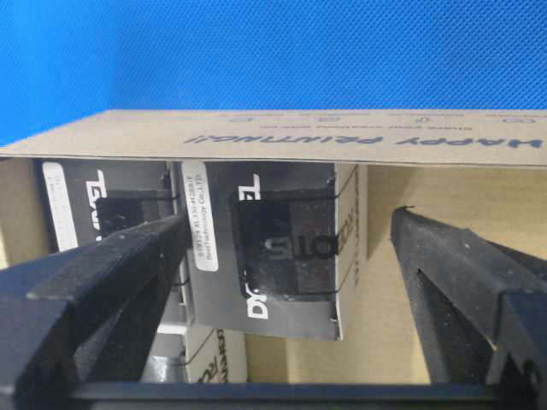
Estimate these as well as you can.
Q1. depth from camera for the box near (278, 251)
a: 38.1 cm
b: 16.1 cm
c: 24.8 cm
A1. b

Q2. I'd like the distance from the camera to the surface at (537, 50).
a: 17.1 cm
b: 9.6 cm
A2. a

Q3. distance camera the surface at (163, 255)
a: 13.8 cm
b: 8.3 cm
A3. a

Q4. Report the depth value at the surface at (80, 79).
a: 11.7 cm
b: 22.1 cm
A4. b

Q5. Quick one: depth of the surface at (536, 272)?
a: 5.3 cm
b: 41.0 cm
c: 20.7 cm
d: 10.4 cm
A5. d

